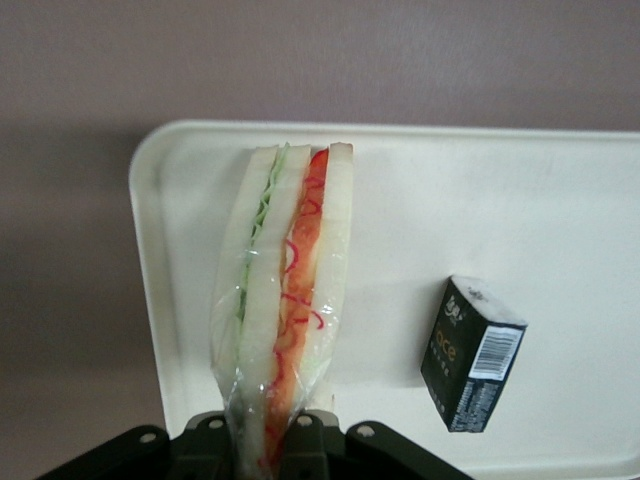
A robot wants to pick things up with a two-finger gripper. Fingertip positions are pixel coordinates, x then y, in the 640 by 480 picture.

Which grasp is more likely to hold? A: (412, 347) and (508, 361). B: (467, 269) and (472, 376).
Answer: A

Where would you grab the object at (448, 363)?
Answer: [[422, 403], [489, 281]]

